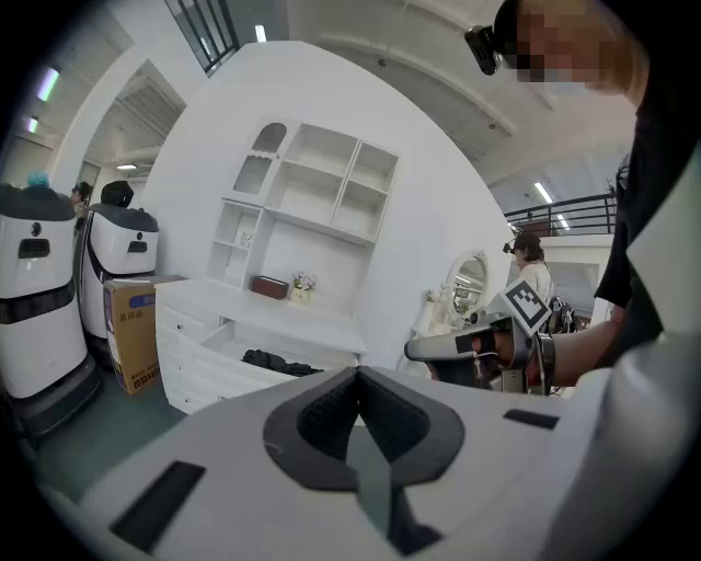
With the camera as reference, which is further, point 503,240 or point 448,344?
point 503,240

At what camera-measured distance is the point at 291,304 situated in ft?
3.091

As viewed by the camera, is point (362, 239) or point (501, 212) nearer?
point (362, 239)

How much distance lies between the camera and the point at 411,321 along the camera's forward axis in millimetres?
1305

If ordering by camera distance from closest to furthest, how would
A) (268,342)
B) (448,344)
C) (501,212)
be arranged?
(448,344) → (268,342) → (501,212)

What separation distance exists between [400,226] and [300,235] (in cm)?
75.2

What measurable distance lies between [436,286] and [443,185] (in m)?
0.908

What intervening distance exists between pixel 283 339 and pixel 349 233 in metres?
0.661

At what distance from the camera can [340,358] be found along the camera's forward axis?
0.693 m

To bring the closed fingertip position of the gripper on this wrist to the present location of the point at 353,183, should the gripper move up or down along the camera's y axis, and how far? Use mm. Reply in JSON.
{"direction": "up", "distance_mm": 656}

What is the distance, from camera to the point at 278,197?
987mm

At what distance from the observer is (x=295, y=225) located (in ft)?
3.625

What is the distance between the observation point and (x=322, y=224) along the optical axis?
2.975 ft

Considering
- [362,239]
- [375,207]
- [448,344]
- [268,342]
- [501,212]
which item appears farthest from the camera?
[501,212]

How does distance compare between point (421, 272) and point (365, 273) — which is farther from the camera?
point (421, 272)

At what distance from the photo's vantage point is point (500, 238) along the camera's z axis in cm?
139.8

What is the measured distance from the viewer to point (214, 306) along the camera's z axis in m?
0.565

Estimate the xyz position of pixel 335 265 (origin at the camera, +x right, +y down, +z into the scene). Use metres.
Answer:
(-0.122, -0.114, 1.173)

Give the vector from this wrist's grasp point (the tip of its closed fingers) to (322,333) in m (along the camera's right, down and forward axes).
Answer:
(-0.137, 0.170, 0.573)

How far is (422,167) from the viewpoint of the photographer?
47.22 inches

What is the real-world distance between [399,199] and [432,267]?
61.3 centimetres

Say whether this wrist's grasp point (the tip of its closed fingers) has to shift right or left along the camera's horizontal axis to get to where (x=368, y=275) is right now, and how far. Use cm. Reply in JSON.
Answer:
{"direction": "right", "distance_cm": 8.9}

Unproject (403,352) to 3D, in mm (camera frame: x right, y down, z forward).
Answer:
(438, 610, 1324)

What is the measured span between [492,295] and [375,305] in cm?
130.2

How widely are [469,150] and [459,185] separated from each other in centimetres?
441.8

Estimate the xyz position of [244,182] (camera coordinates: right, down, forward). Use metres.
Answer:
(-0.647, -0.596, 0.799)

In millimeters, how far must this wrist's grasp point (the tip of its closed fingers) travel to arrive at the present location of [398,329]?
1283
